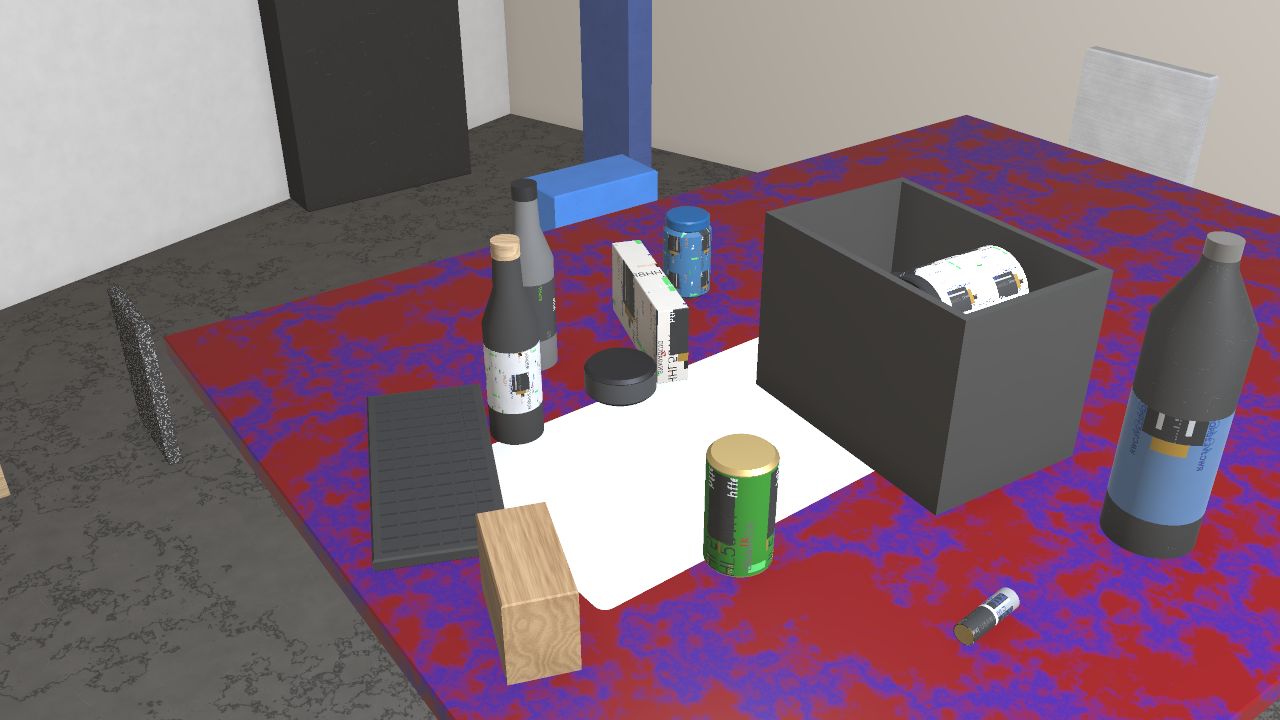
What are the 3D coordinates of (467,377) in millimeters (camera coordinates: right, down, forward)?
(-208, 21, 1390)

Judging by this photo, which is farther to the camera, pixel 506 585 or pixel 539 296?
pixel 539 296

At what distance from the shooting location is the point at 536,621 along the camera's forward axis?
0.929 meters

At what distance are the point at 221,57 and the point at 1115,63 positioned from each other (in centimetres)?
265.5

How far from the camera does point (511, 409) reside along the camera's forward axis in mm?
1241

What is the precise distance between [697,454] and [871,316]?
24.1 centimetres

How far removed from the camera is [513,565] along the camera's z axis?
0.955m

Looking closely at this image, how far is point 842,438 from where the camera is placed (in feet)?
4.113

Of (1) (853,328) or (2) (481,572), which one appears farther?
(1) (853,328)

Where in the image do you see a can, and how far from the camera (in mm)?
(740, 505), 1025 mm

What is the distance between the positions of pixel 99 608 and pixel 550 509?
1.460 m

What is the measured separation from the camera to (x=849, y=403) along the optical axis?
48.27 inches

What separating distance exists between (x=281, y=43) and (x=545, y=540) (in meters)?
3.084

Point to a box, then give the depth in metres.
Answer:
(650, 309), 1.356 metres

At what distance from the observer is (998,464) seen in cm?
117.3

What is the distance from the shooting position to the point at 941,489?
113.8cm

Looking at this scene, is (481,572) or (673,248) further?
(673,248)

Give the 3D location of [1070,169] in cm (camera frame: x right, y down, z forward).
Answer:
(74.4, -32.9, 199.6)

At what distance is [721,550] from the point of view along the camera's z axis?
105.7 cm
